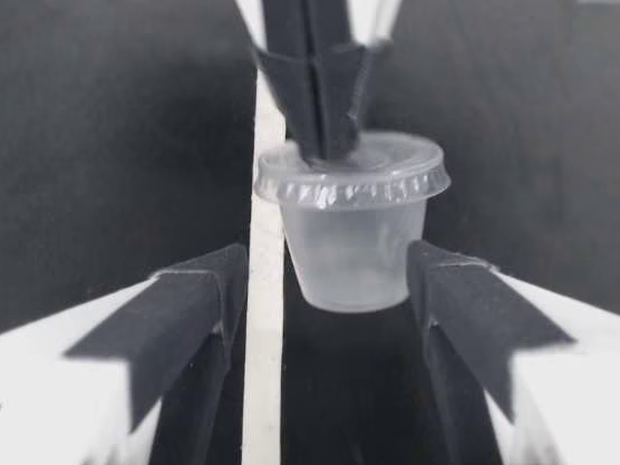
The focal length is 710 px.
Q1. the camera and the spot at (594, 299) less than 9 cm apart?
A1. no

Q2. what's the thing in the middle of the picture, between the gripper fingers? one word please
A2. cup

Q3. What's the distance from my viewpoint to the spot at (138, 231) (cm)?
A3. about 18.9 cm

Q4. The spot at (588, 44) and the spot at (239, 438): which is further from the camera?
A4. the spot at (588, 44)

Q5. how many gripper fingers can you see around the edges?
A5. three fingers

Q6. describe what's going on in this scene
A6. a gripper with dark-tipped fingers is closing in around a small see-through plastic container with a lid. it's on a dark surface with a pale stripe running along it.

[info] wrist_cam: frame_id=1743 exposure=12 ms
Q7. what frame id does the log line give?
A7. the frame id is 1743.

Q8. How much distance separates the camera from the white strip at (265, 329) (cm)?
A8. about 17.9 cm

